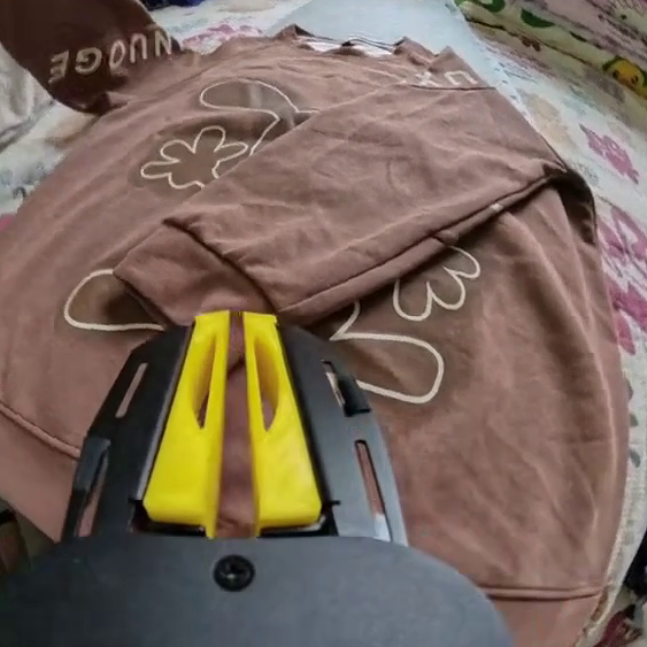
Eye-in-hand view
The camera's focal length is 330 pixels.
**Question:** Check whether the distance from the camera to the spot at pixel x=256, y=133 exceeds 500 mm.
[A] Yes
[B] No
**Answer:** [B] No

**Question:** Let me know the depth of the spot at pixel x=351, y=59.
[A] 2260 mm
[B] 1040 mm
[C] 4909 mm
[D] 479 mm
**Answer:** [D] 479 mm

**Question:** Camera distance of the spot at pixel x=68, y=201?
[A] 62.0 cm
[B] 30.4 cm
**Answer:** [B] 30.4 cm

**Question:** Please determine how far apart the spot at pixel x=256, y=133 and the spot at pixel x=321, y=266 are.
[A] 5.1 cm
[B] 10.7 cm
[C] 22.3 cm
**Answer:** [C] 22.3 cm

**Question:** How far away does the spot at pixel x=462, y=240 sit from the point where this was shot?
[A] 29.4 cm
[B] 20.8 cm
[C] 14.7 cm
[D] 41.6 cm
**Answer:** [A] 29.4 cm

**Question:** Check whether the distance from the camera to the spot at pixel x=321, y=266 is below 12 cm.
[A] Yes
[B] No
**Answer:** [B] No

